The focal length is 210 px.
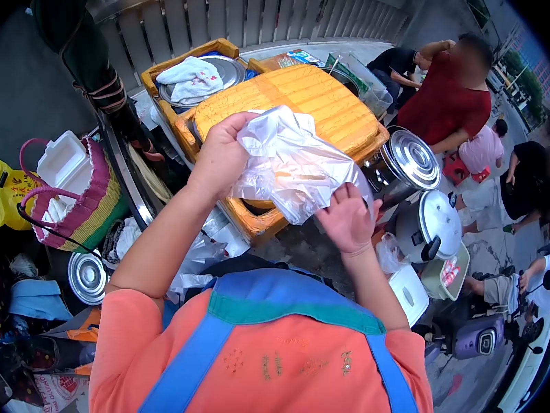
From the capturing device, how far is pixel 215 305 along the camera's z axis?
21.8 centimetres

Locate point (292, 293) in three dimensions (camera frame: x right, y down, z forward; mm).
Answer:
(26, 129, 296)

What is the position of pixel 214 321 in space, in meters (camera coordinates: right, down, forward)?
(-0.064, 0.122, 0.197)

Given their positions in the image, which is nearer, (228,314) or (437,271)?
(228,314)

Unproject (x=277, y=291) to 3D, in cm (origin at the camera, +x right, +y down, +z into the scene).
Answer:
(0.5, 12.5, 29.4)

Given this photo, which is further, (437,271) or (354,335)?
(437,271)

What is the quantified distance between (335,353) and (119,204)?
0.646m

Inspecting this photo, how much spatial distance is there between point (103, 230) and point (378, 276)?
74.7 cm

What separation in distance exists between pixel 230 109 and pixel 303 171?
38.6 cm

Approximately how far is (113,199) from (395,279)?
1.214 metres

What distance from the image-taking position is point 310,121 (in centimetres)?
48.8

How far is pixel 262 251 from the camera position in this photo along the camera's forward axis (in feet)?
4.455

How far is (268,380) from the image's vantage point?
15.5cm

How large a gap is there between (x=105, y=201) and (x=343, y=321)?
0.620m

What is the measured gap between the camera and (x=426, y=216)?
2.461ft

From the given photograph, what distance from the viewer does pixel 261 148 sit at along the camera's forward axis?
0.743 ft

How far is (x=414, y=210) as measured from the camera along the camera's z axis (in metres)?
0.972

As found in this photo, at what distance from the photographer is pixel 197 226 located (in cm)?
26.7

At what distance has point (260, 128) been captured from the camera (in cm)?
22.0

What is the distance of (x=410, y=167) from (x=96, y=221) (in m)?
1.119
